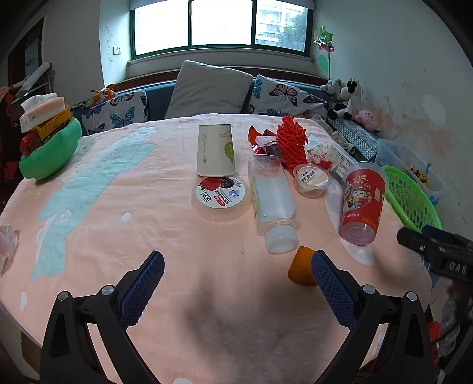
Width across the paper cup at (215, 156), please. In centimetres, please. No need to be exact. 6
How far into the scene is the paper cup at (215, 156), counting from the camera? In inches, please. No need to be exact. 11
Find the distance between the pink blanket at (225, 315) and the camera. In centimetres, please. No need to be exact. 16
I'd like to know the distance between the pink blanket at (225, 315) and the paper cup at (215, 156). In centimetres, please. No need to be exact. 22
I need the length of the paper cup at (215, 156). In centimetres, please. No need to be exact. 8
